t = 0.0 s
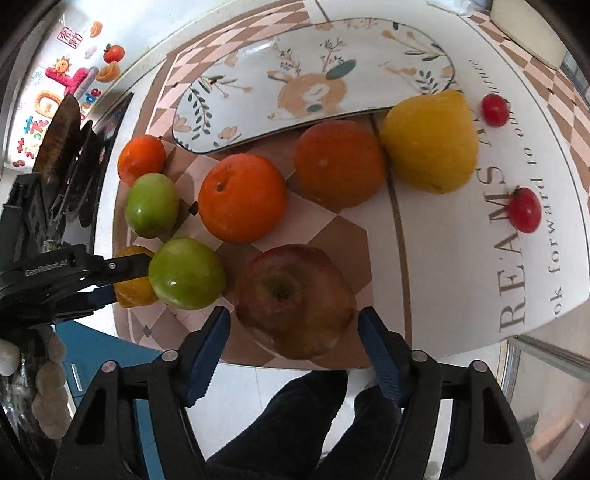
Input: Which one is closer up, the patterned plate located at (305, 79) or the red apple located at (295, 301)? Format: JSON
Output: {"answer": "red apple"}
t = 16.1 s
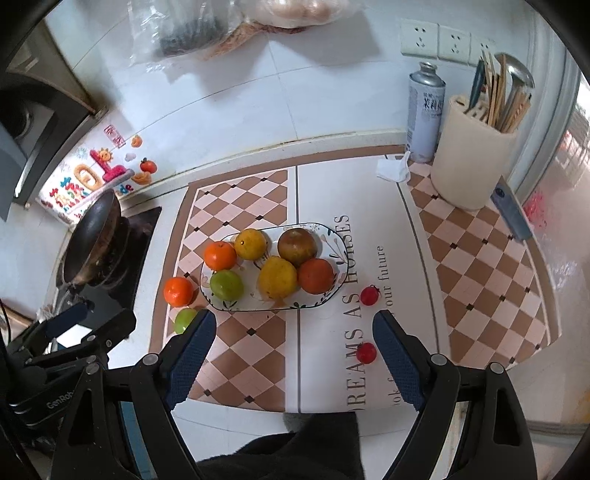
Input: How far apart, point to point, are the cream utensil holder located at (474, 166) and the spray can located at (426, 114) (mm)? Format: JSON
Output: {"answer_mm": 150}
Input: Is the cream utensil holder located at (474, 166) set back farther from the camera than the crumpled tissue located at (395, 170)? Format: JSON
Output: {"answer": false}
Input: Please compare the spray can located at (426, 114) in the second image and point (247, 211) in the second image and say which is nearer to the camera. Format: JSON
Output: {"answer": "spray can located at (426, 114) in the second image"}
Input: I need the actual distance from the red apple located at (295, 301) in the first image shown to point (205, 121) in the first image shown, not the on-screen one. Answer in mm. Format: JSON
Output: {"answer_mm": 208}
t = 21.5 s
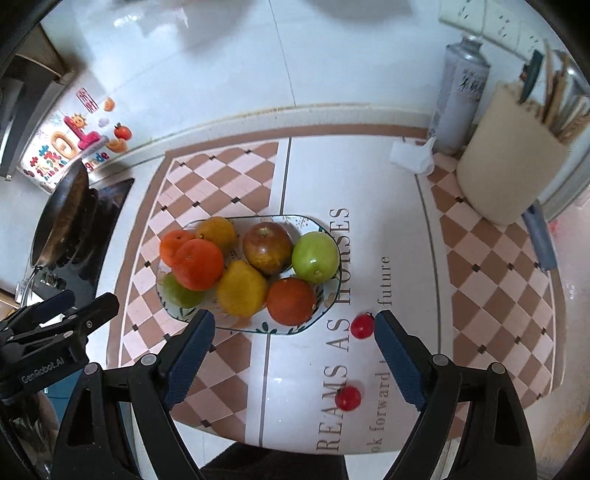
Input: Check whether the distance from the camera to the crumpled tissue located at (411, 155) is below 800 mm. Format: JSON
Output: {"answer": true}
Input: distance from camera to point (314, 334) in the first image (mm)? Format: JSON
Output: {"answer_mm": 95}
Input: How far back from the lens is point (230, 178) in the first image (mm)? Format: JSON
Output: {"answer_mm": 129}
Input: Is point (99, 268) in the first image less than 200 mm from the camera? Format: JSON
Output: {"answer": true}
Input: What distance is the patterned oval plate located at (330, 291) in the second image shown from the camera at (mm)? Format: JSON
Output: {"answer_mm": 351}
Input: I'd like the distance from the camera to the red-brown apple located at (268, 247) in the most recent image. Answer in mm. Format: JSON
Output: {"answer_mm": 257}
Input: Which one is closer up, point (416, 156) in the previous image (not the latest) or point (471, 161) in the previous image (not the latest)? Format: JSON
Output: {"answer": "point (471, 161) in the previous image (not the latest)"}
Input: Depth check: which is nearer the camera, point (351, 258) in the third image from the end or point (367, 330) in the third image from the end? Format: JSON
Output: {"answer": "point (367, 330) in the third image from the end"}
